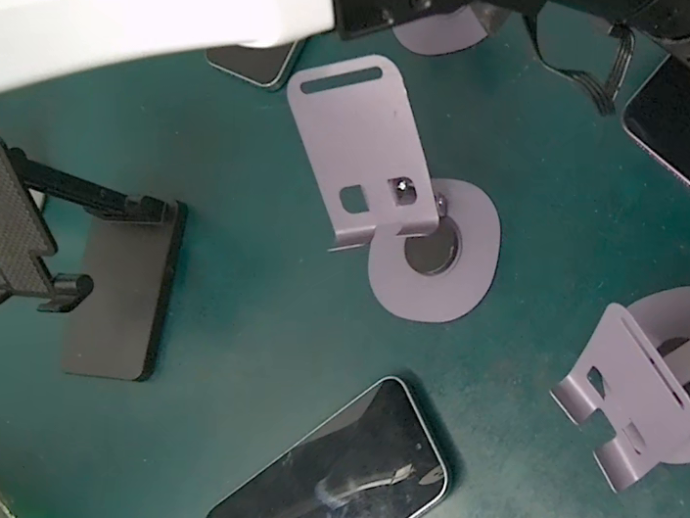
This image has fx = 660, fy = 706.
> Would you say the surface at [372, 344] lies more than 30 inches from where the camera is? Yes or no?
No
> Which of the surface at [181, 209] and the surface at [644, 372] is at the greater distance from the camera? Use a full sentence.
Of the surface at [181, 209] and the surface at [644, 372], the one with the larger depth is the surface at [181, 209].
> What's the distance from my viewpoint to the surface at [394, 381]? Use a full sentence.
The distance between the camera and the surface at [394, 381] comes out to 15.0 inches.
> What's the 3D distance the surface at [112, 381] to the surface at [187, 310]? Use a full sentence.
The surface at [112, 381] and the surface at [187, 310] sit about 2.6 inches from each other.
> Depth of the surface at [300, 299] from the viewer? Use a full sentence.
The distance between the camera and the surface at [300, 299] comes out to 17.2 inches.
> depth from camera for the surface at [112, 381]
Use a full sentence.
The camera sees the surface at [112, 381] at a depth of 19.5 inches.
